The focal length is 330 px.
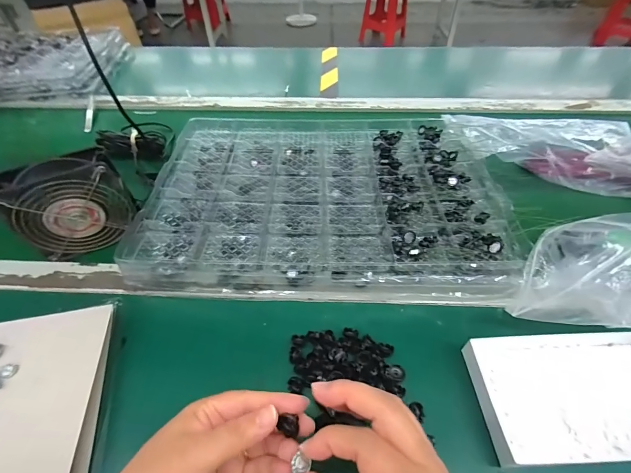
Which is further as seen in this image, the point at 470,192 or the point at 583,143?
the point at 583,143

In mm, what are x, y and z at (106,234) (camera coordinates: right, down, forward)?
(-273, -3, 424)

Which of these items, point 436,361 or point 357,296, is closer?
point 436,361

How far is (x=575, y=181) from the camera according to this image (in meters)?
0.50

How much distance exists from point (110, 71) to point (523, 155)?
0.92 meters

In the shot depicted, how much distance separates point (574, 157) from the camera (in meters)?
0.52

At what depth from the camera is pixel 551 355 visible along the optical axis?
318 millimetres

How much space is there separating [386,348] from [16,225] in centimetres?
42.6

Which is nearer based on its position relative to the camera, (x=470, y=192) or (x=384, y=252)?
(x=384, y=252)

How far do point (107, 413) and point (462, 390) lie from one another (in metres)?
0.33

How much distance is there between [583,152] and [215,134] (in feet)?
1.94

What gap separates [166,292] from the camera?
14.98 inches

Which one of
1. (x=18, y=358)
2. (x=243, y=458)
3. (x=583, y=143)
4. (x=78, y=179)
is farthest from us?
(x=583, y=143)

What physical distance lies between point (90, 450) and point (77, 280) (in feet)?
0.67

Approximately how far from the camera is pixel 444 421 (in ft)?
0.93

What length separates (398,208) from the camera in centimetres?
41.5

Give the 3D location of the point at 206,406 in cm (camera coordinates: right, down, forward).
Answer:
(-7.5, 11.6, 22.4)

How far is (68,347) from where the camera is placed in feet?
1.00

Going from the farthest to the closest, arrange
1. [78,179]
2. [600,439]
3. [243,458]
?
[78,179] > [600,439] > [243,458]

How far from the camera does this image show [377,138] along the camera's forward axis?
1.686 feet

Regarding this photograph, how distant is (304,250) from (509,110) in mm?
558

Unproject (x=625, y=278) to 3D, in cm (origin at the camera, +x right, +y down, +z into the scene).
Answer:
(26.3, 3.5, 27.6)

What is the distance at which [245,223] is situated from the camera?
40.4 cm
